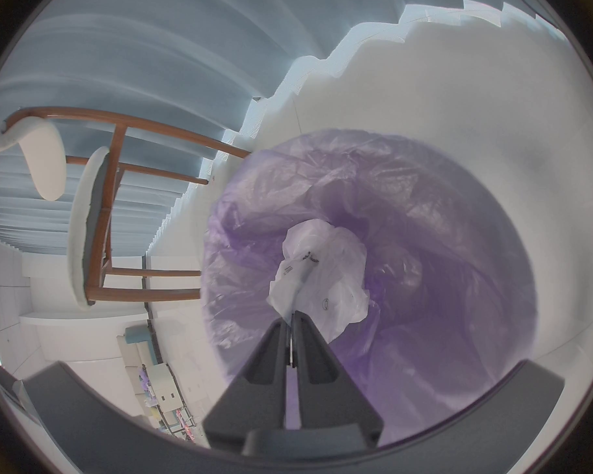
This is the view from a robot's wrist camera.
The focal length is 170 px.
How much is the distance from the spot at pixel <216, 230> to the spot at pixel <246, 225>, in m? around 0.029 meters
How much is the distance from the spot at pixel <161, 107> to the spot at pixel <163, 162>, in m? around 0.257 meters
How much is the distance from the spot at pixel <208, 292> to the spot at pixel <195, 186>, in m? around 0.856 meters
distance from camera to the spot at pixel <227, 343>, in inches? around 5.4 inches
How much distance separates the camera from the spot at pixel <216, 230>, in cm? around 14.9 centimeters
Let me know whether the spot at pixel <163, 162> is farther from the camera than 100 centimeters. no
